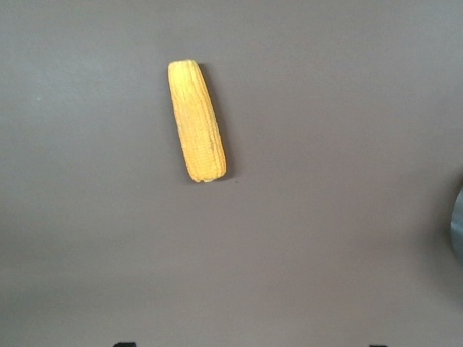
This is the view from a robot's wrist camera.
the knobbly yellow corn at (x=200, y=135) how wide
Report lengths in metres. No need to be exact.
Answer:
Best guess: 0.05 metres.
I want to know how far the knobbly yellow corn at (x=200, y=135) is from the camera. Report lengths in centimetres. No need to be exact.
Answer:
It's 49 centimetres away.
